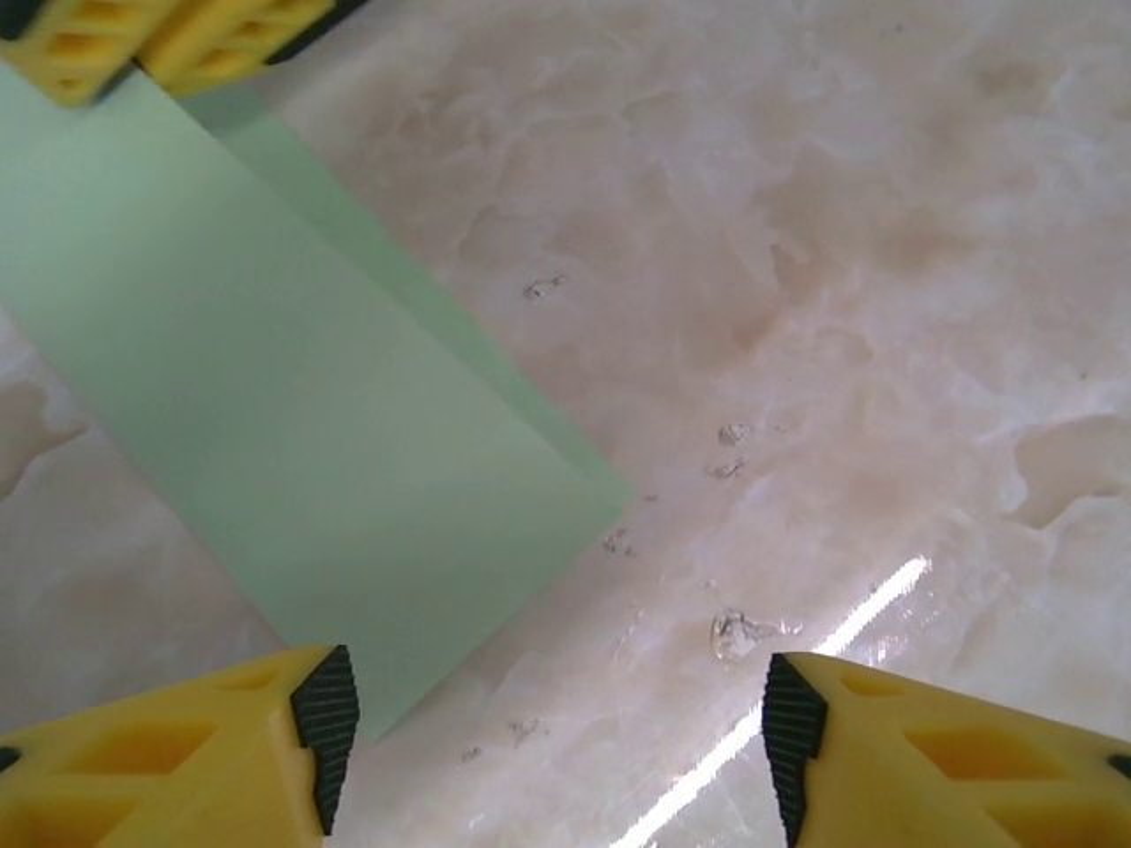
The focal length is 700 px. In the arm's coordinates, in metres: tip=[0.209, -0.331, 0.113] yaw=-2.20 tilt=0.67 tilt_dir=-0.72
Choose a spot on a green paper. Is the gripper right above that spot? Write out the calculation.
Green paper: at (386, 493)
Where the gripper would land: (534, 631)
Error right in the picture ≈ -0.042 m
Error up in the picture ≈ 0.037 m
Picture right, in the arm's axes = (cos(yaw), sin(yaw)) = (cos(-2.20), sin(-2.20)) = (-0.589, -0.808)
Picture up, in the arm's axes = (-sin(yaw), cos(yaw)) = (0.808, -0.589)
Move = error right × picture right + error up × picture up = -0.042 × (-0.589, -0.808) + 0.037 × (0.808, -0.589) = (0.055, 0.012) m
Goal = tip + move = (0.209, -0.331) + (0.055, 0.012) = (0.264, -0.319) m
Length of the move = √(0.055² + 0.012²) = 0.056 m
Lined up (within 0.02 m)? 0.056 ≥ 0.02, so no
